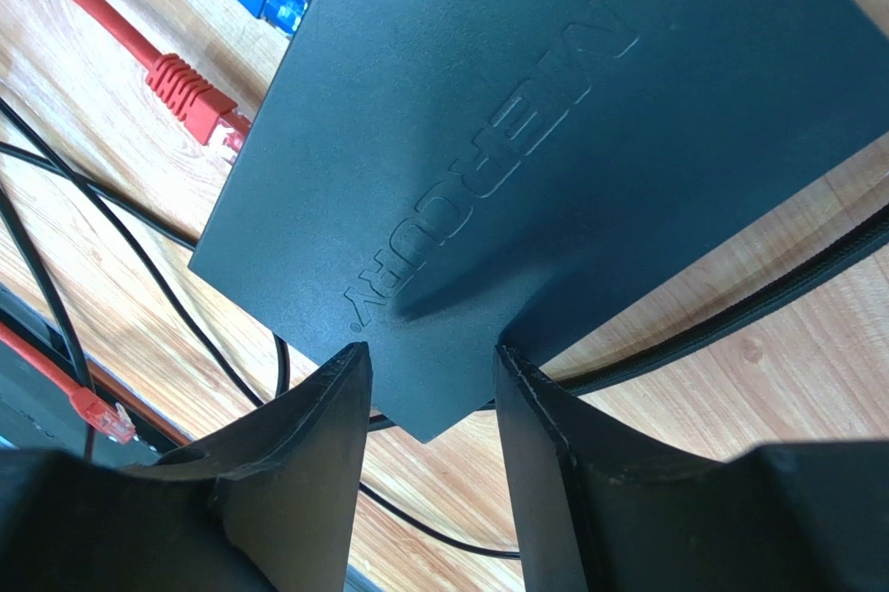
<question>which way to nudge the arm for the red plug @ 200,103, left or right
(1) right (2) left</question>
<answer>(2) left</answer>
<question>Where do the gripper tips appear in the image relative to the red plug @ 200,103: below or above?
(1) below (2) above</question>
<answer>(1) below</answer>
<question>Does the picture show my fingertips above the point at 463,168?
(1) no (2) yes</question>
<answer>(1) no</answer>
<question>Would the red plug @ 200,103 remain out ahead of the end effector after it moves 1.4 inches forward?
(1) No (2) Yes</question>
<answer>(2) Yes</answer>
